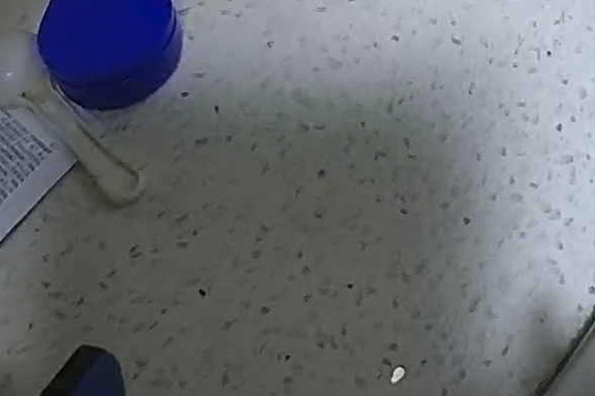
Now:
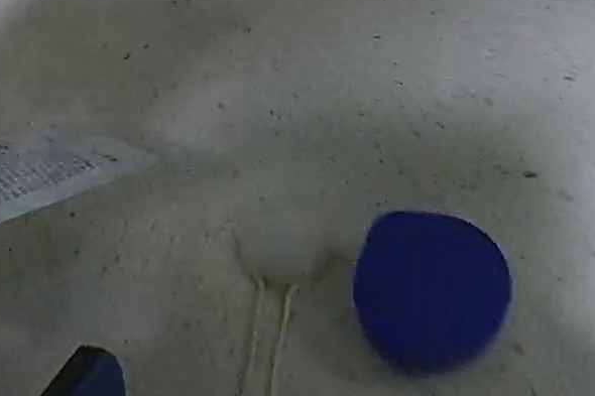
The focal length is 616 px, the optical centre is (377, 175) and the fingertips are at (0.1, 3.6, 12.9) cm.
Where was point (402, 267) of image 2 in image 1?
[77, 14]
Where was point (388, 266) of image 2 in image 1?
[65, 17]
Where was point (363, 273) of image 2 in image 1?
[50, 25]
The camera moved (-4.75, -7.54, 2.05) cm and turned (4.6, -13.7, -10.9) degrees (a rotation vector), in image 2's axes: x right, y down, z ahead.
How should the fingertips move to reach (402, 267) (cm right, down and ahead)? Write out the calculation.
Same point in image 1: (77, 14)
Lens distortion: too large to triangulate
Estimated depth ≈ 17.6 cm
Right of the camera = (x - centre x) × depth / focal length = (402 - 377) × 17.6 / 616 = 0.7 cm
Down from the camera = (y - centre y) × depth / focal length = (267 - 175) × 17.6 / 616 = 2.6 cm
From the fingertips = (right, down, depth) - fingertips = (0.7, 2.6, 17.6) - (0.1, 3.6, 12.9) = (0.6, -1.0, 4.7) cm
If I closed now, would that point be between the fingertips? no
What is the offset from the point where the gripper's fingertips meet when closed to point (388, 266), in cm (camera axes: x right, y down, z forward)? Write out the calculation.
Same point in image 1: (65, 17)
Lens distortion: too large to triangulate
Estimated depth ≈ 17.6 cm
Right of the camera = (x - centre x) × depth / focal length = (388 - 377) × 17.6 / 616 = 0.3 cm
Down from the camera = (y - centre y) × depth / focal length = (266 - 175) × 17.6 / 616 = 2.6 cm
From the fingertips = (right, down, depth) - fingertips = (0.3, 2.6, 17.6) - (0.1, 3.6, 12.9) = (0.2, -1.0, 4.7) cm
If I closed now, would that point be between the fingertips? no
